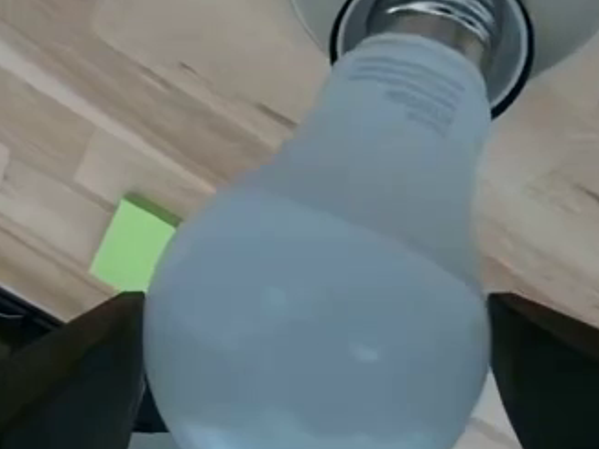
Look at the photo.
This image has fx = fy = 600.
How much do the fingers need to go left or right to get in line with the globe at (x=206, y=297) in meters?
0.019 metres to the left
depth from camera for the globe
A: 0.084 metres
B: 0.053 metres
A
